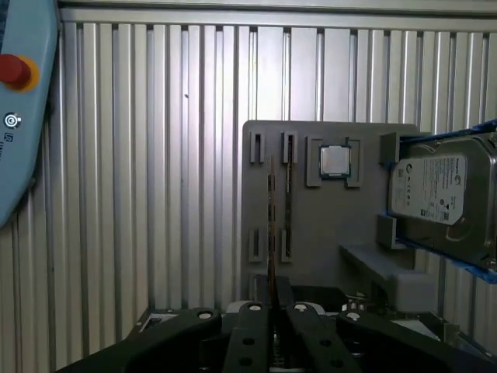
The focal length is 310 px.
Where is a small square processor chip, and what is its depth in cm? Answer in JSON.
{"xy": [335, 161], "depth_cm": 34.3}
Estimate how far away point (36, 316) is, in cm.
36.4
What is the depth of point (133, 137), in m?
0.355
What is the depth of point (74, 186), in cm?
35.6
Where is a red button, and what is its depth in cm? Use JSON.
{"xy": [13, 70], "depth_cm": 29.8}
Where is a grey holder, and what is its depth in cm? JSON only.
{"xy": [326, 225], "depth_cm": 35.9}
